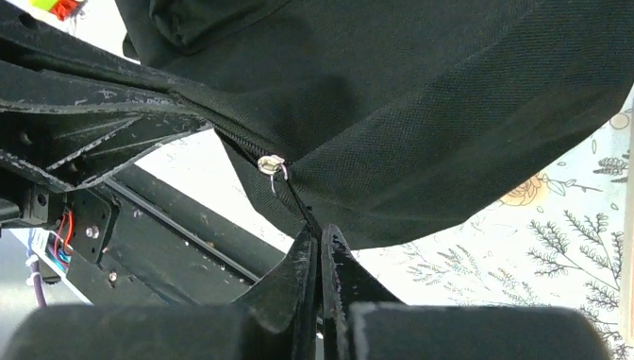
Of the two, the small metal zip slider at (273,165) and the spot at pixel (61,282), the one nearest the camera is the small metal zip slider at (273,165).
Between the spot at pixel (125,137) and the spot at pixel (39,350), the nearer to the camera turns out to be the spot at pixel (39,350).
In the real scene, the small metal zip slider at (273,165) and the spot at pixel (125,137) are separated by 8.3 cm, point to point.
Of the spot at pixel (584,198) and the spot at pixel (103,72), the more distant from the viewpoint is the spot at pixel (584,198).
